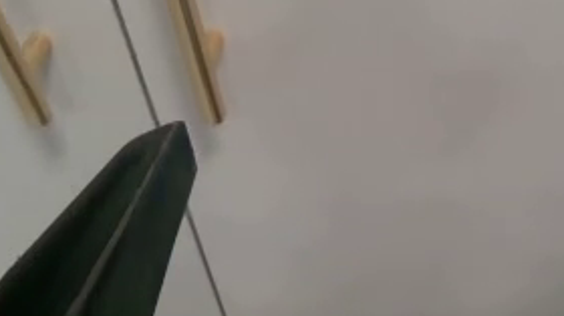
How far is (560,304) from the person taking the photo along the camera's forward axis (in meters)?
0.426

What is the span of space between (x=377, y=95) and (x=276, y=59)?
5.0cm

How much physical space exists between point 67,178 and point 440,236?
210mm

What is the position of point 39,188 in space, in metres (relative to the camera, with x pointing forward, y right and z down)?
(0.382, -0.129, 0.017)

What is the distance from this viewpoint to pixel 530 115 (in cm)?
30.9

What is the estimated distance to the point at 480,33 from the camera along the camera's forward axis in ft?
0.916

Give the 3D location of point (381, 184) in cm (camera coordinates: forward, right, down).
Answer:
(35.5, 5.5, 1.4)

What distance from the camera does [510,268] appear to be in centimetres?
40.1

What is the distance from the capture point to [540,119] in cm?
31.0

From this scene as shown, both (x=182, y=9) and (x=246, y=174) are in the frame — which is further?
(x=246, y=174)

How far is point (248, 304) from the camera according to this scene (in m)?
0.455

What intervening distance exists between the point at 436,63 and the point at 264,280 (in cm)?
20.1

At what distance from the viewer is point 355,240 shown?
393 mm

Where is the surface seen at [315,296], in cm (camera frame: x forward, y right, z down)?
(44.1, 2.3, 9.3)

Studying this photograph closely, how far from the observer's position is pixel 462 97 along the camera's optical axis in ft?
1.001

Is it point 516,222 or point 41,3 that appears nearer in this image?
point 41,3

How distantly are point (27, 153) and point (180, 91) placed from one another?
98mm

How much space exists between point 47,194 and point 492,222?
0.822 feet

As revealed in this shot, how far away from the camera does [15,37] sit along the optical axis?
0.305 meters

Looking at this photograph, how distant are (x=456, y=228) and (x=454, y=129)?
0.081 metres

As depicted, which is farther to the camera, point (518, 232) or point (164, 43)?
point (518, 232)
